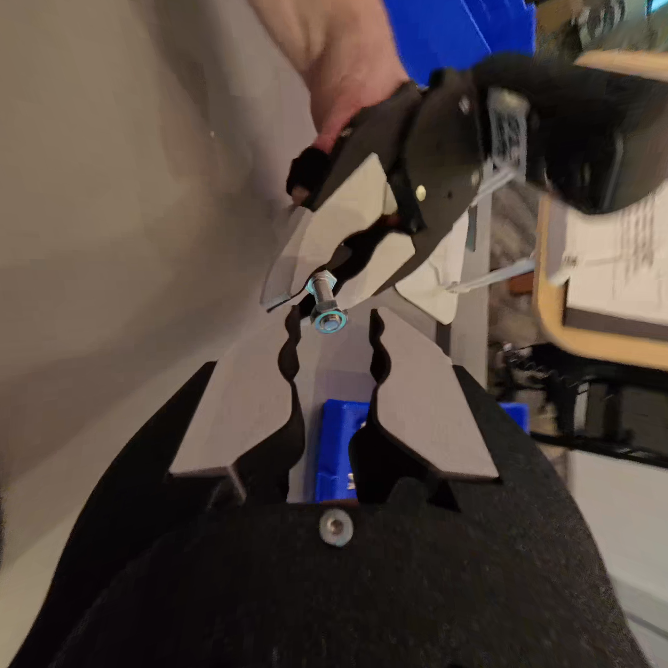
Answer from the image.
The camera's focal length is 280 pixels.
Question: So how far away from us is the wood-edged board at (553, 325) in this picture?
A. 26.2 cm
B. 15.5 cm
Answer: A. 26.2 cm

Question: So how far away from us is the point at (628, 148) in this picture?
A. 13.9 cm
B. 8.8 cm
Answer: B. 8.8 cm

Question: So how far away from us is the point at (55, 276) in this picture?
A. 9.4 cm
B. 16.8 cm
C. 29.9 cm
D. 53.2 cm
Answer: B. 16.8 cm

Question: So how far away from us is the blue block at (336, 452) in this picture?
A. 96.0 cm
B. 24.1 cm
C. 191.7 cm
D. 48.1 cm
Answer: B. 24.1 cm

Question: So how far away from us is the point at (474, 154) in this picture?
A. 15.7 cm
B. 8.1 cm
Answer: A. 15.7 cm

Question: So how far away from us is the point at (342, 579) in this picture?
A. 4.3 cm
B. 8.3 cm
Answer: A. 4.3 cm

